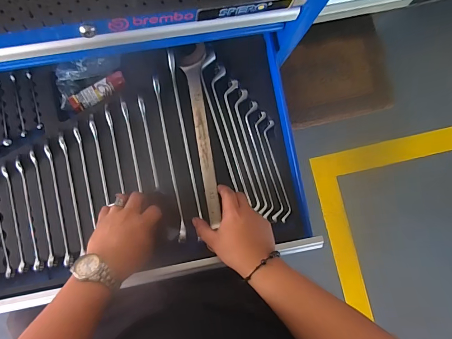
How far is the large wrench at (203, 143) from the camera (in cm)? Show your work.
Edges: (201, 42), (209, 224)
Actual size parallel to the image plane ≈ 30.7 cm
Apparent size = √((209 − 201)² + (224 − 42)²) = 182 px
Focal length ≈ 310 px
Depth = focal length × actual size / apparent size = 310 × 30.7 / 182 = 52.3 cm
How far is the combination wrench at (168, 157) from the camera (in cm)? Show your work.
Edges: (155, 76), (183, 241)
Actual size parallel to the image plane ≈ 27.9 cm
Apparent size = √((183 − 155)² + (241 − 76)²) = 167 px
Depth = focal length × actual size / apparent size = 310 × 27.9 / 167 = 51.8 cm
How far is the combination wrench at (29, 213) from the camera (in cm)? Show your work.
Edges: (18, 157), (38, 270)
Actual size parallel to the image plane ≈ 18.9 cm
Apparent size = √((38 − 18)² + (270 − 157)²) = 115 px
Depth = focal length × actual size / apparent size = 310 × 18.9 / 115 = 50.9 cm
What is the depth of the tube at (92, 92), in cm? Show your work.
Edges: (68, 108), (124, 78)
Actual size parallel to the image plane ≈ 11.0 cm
Apparent size = √((124 − 68)² + (108 − 78)²) = 64 px
Depth = focal length × actual size / apparent size = 310 × 11.0 / 64 = 53.3 cm
